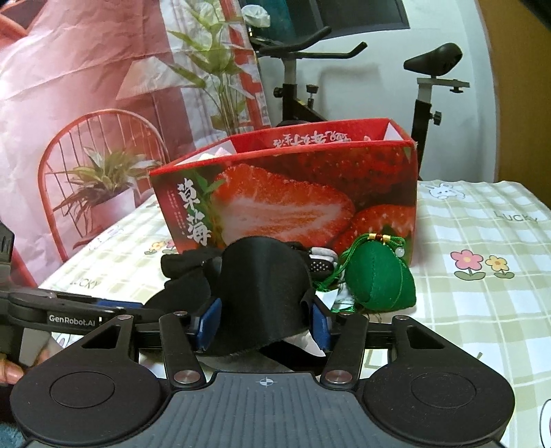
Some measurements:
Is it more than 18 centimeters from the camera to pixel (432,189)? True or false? True.
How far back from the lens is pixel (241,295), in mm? 137
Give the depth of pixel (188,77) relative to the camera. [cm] 71.2
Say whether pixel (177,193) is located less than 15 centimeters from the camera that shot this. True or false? False.
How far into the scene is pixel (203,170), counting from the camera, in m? 0.267
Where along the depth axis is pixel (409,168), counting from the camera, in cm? 18.6
